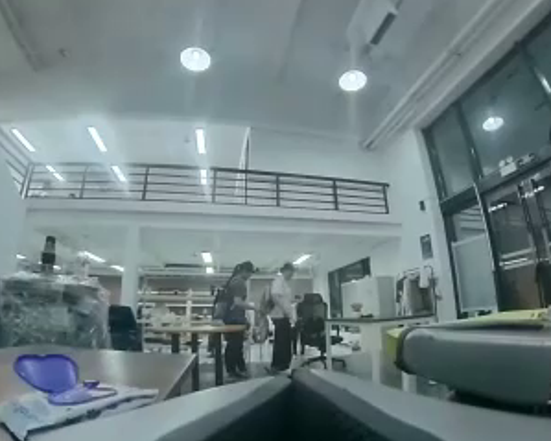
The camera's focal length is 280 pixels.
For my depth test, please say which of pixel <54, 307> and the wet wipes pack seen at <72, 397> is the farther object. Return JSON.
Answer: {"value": "pixel <54, 307>"}
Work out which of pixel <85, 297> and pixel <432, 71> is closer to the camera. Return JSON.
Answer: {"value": "pixel <85, 297>"}
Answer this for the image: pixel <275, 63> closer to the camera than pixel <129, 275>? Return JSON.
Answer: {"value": false}
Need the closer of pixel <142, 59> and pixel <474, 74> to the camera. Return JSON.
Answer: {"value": "pixel <474, 74>"}
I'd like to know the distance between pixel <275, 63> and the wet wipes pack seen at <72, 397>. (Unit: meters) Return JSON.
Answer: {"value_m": 5.93}
